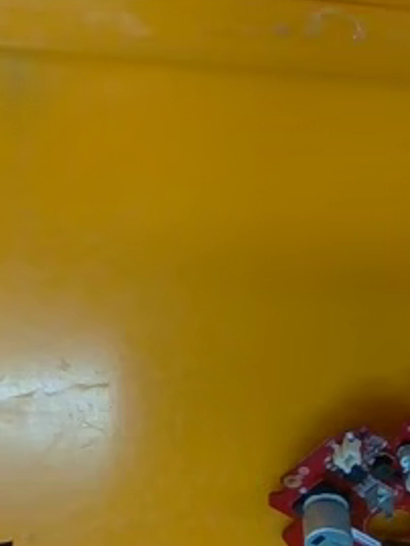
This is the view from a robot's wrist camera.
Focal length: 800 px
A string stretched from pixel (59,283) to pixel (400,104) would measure 4.6 in.
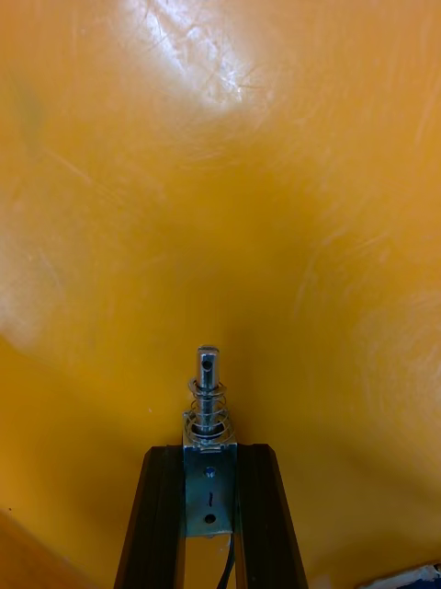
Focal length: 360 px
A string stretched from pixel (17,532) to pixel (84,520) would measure 0.9 in.
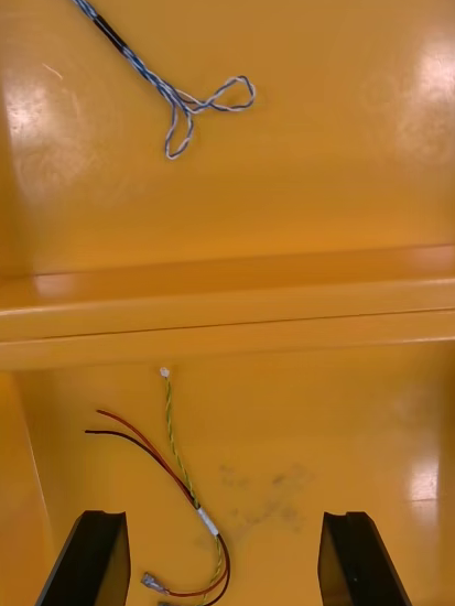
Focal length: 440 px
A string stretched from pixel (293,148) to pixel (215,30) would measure 2.8 in.
